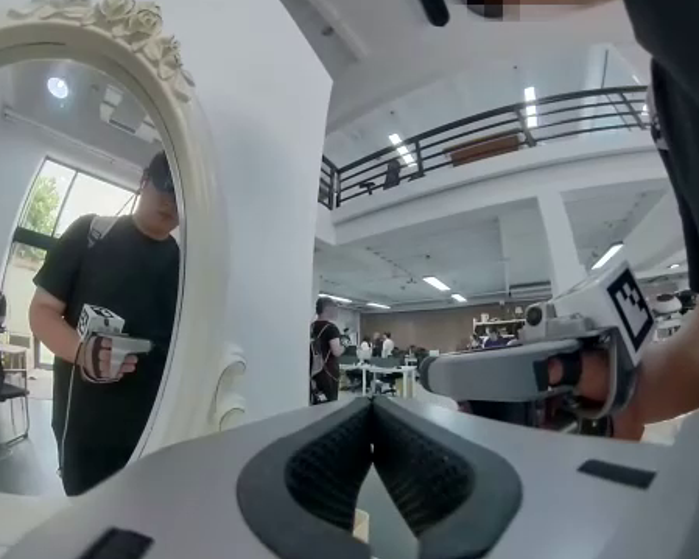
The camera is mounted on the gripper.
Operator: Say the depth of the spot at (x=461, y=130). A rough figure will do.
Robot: Its depth is about 2.60 m.
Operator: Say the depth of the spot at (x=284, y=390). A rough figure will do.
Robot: Its depth is about 0.38 m.
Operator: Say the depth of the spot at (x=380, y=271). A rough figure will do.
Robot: Its depth is about 4.33 m.
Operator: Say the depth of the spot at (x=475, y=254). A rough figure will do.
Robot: Its depth is about 3.51 m.
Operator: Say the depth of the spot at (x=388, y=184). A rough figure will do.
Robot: Its depth is about 3.08 m.
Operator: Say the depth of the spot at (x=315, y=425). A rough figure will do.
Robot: Its depth is about 0.08 m.
